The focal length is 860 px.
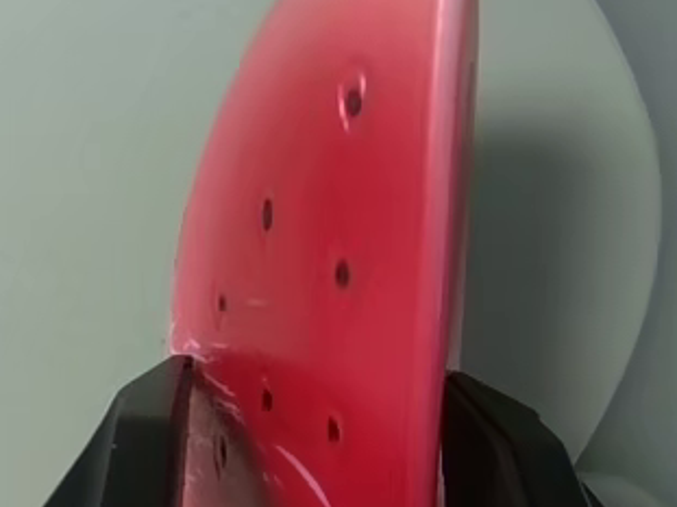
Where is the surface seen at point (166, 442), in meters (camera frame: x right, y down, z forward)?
(-0.020, 0.022, 0.095)

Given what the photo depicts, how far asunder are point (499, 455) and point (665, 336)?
0.203ft

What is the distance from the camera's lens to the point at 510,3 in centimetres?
14.5

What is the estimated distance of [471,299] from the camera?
15.2 centimetres

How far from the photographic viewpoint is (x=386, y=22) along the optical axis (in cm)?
9.2

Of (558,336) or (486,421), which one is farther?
(558,336)

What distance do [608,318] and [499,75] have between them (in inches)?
1.75

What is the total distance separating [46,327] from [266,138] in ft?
0.23

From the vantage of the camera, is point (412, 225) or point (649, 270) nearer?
point (412, 225)

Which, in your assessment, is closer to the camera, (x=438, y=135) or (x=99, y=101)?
(x=438, y=135)

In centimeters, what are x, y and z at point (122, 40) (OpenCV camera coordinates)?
(-3.8, -3.7, 15.1)

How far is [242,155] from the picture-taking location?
0.12 metres

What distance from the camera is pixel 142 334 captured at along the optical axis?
0.16 m

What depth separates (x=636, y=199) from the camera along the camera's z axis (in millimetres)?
147

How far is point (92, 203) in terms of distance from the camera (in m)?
0.15

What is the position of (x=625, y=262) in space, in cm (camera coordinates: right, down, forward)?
(4.7, 0.2, 14.9)

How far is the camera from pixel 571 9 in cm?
14.4

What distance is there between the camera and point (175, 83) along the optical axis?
15.1 cm

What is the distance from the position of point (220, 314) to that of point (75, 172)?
4.8cm
